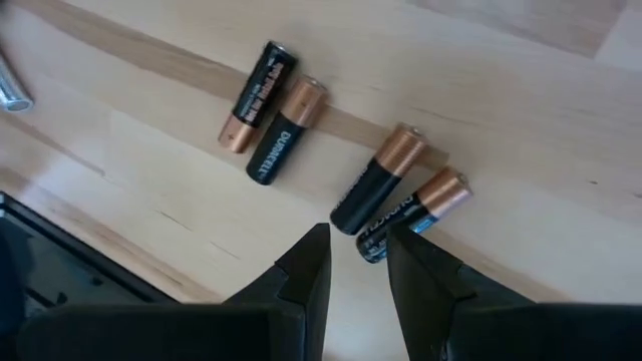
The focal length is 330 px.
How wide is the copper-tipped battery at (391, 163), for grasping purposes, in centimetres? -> 1.3 cm.
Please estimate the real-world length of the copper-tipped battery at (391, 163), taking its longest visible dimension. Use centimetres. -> 4.8 cm.
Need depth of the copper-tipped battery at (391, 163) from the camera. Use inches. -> 4.7 in.
